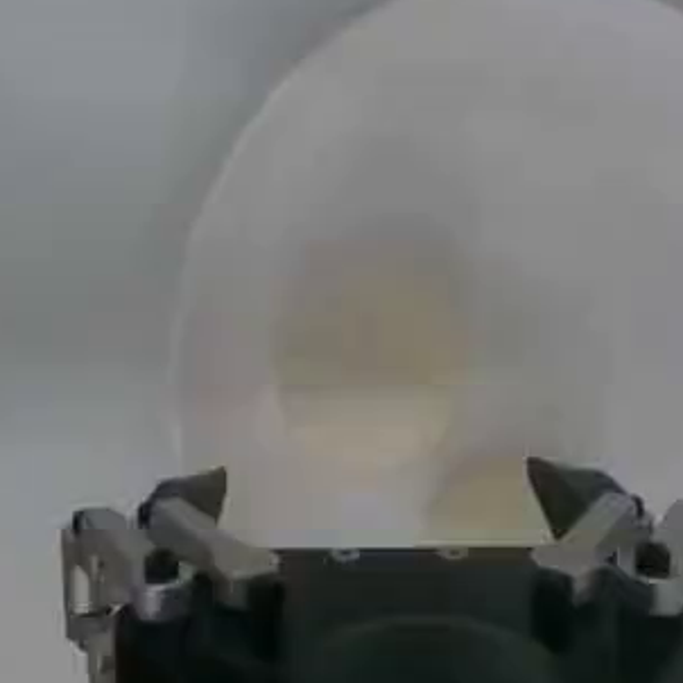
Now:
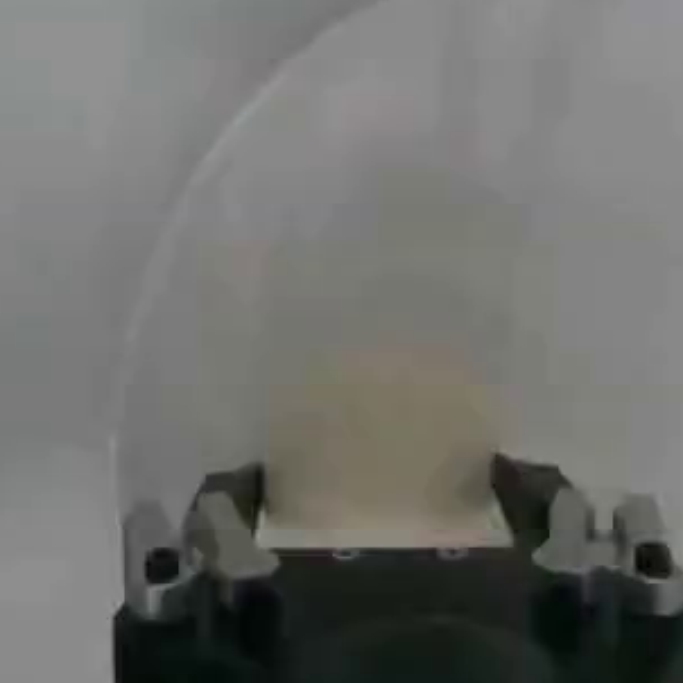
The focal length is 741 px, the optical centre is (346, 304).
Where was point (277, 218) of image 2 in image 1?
[295, 184]
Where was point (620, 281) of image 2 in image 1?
[560, 255]
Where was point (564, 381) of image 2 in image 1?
[511, 331]
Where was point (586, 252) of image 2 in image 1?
[534, 230]
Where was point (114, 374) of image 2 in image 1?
[159, 299]
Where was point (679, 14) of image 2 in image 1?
[615, 49]
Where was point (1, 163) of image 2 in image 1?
[81, 127]
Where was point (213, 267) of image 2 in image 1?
[245, 219]
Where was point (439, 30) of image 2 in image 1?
[430, 48]
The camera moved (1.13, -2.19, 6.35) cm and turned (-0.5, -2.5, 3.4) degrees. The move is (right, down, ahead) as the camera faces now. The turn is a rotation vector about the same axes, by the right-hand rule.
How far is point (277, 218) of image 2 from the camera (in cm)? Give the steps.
Same point in image 1: (295, 184)
Lens distortion: small
Corrected for the turn = (295, 184) rotated by (0.5, 2.5, -3.4) degrees = (320, 180)
Parallax in x = 320 - 277 = 43 px
Pixels from centre = 320 - 346 = -26 px
Depth = (focal length * move right - pixels from centre * move ahead) / parallax = (741 * 1.13 - (-26) * 6.35) / 43 = (837.33 - (-165.1)) / 43 = 1002.43 / 43 = 23.3 cm
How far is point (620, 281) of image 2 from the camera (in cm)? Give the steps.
Same point in image 1: (560, 255)
Lens distortion: small
Corrected for the turn = (560, 255) rotated by (0.5, 2.5, -3.4) degrees = (592, 234)
Parallax in y = 234 - 281 = -47 px
Pixels from centre = 234 - 304 = -70 px
Depth = (focal length * move down - pixels from centre * move ahead) / parallax = (741 * (-2.19) - (-70) * 6.35) / (-47) = (-1622.79 - (-444.5)) / (-47) = -1178.29 / (-47) = 25.1 cm
